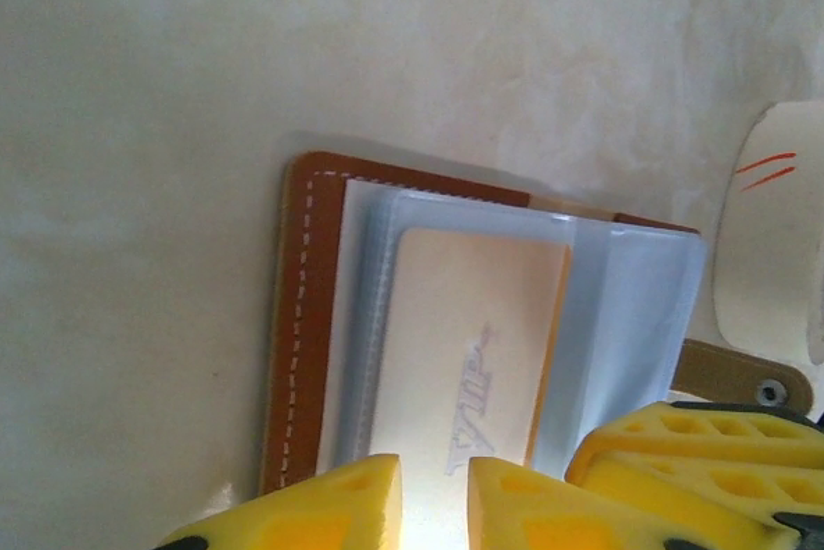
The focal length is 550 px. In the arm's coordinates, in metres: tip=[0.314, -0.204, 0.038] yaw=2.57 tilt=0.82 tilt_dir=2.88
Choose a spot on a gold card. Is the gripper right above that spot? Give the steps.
Gold card: pixel (475, 348)
Going straight down, the gripper lands at: (382, 452)
Error right in the image: about 0.024 m
Error up in the image: about 0.016 m
Image right, in the arm's axes = (cos(yaw), sin(yaw)) = (cos(2.57), sin(2.57)) = (-0.841, 0.541)
Image up, in the arm's axes = (-sin(yaw), cos(yaw)) = (-0.541, -0.841)
Move = error right * image right + error up * image up = 0.024 * (-0.841, 0.541) + 0.016 * (-0.541, -0.841) = (-0.029, 0.000) m
Goal = tip + move = (0.314, -0.204) + (-0.029, 0.000) = (0.285, -0.204) m
Length of the move = sqrt((-0.029)^2 + 0.000^2) = 0.029 m
Lined up (within 0.02 m)? 0.029 >= 0.02, so no
